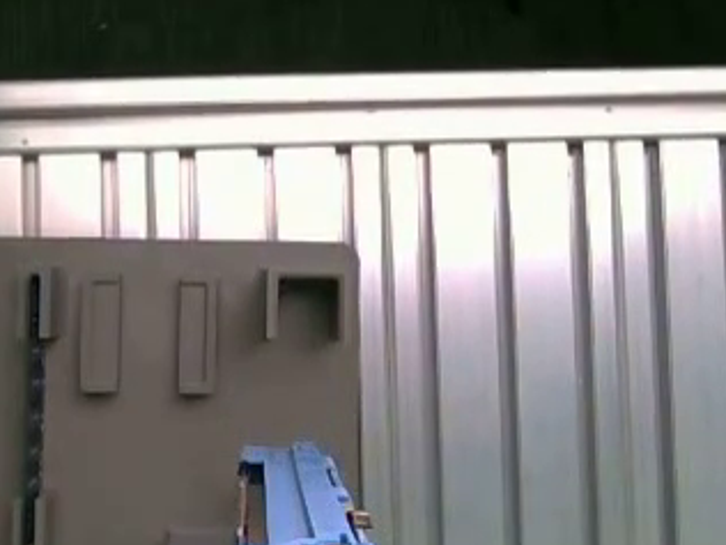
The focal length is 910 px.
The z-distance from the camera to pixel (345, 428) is 17.8 in.
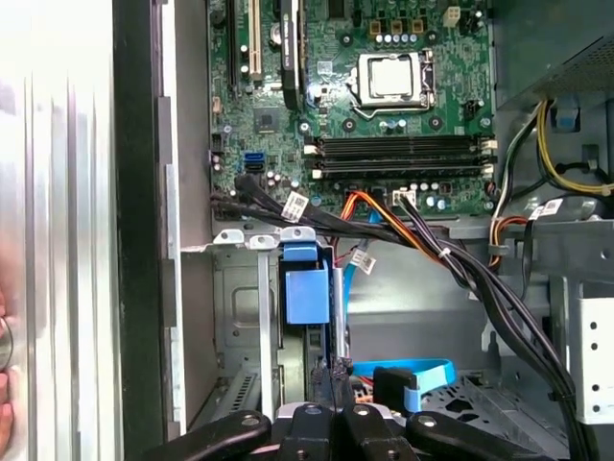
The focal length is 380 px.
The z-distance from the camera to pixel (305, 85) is 11.9 in.
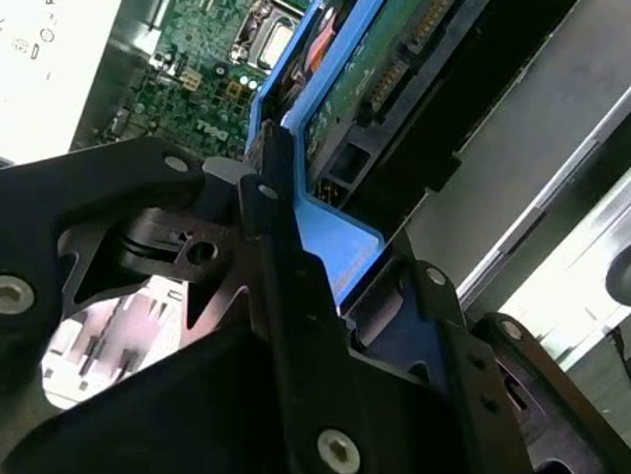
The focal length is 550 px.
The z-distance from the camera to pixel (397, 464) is 3.0 in.
